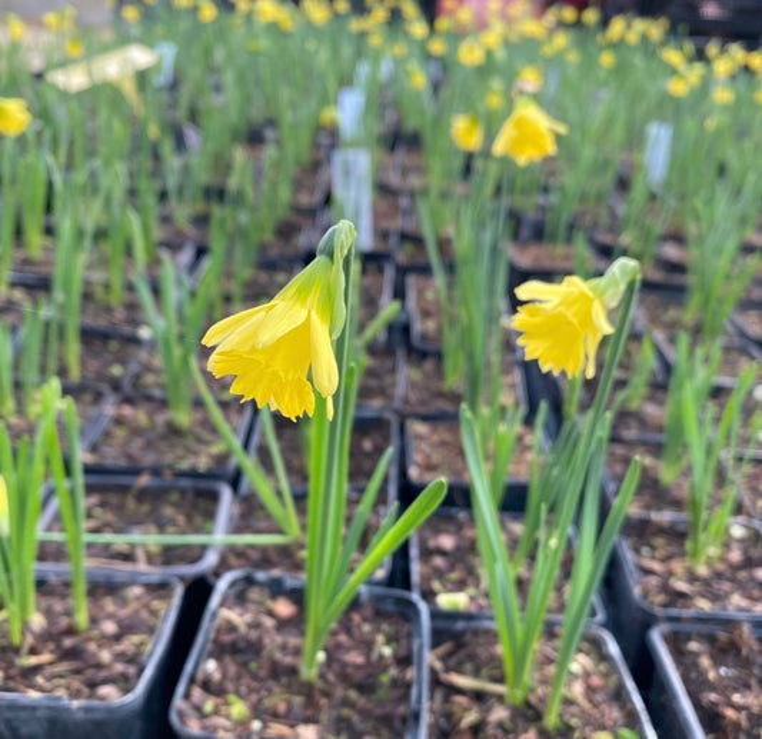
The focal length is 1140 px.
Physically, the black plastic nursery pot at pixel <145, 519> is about 3.4 inches in length.
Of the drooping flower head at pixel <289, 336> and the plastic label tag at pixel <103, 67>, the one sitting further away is the plastic label tag.
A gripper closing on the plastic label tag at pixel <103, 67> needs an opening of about 0.9 inches.
